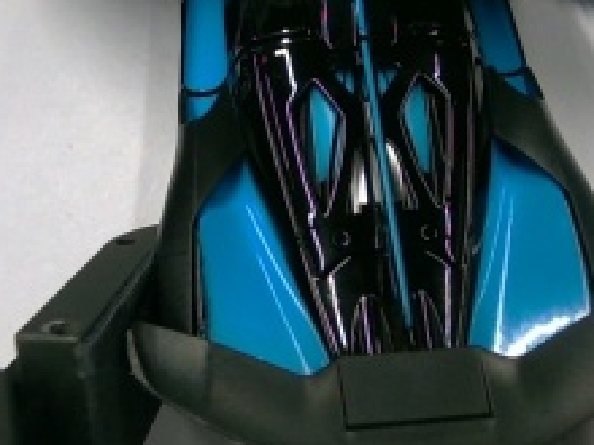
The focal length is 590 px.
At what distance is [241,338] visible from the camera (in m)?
0.07

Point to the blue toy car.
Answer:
(363, 165)

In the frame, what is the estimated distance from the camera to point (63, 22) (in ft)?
0.48

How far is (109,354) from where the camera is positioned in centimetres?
6.6

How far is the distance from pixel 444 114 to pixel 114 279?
0.160 ft

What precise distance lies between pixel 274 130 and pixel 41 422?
0.148ft

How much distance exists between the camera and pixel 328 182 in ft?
0.25

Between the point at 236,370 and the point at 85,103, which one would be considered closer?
the point at 236,370

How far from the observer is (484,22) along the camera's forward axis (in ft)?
0.29

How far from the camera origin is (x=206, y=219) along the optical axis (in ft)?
0.25

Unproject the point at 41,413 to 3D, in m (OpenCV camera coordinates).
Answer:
(-0.027, 0.020, 0.064)

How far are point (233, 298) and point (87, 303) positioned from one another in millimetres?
17

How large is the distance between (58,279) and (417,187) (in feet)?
0.24

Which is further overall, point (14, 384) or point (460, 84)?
point (460, 84)

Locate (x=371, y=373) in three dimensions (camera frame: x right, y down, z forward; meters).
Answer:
(0.008, 0.016, 0.061)

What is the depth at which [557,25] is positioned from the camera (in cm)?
14.0

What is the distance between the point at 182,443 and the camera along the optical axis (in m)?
0.10

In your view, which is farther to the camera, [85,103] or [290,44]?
[85,103]
